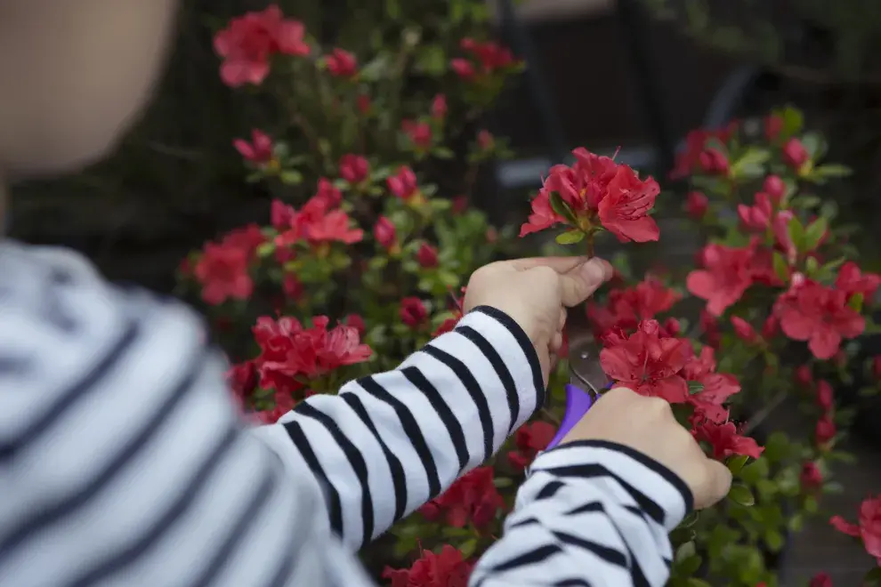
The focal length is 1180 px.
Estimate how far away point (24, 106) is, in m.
0.600
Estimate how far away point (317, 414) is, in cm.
69.3
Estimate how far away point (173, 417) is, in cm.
54.3
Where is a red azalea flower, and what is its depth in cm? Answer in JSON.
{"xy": [599, 197], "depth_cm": 65.5}
